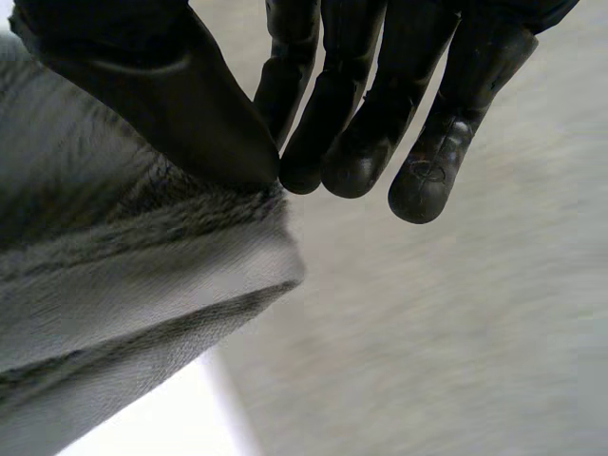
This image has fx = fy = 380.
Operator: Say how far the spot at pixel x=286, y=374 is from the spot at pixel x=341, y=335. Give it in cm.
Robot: Approximately 10.9 cm.
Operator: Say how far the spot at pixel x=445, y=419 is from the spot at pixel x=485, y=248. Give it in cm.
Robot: Approximately 25.6 cm.
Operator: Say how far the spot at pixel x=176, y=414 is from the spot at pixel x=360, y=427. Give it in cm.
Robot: Approximately 27.2 cm.
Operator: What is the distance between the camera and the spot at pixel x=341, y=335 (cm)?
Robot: Approximately 57.5 cm.
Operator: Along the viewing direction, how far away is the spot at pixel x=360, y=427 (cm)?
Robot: Approximately 56.4 cm.
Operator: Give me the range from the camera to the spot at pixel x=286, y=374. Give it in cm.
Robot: Approximately 59.0 cm.
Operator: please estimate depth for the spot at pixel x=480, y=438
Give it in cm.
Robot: Approximately 53.1 cm.
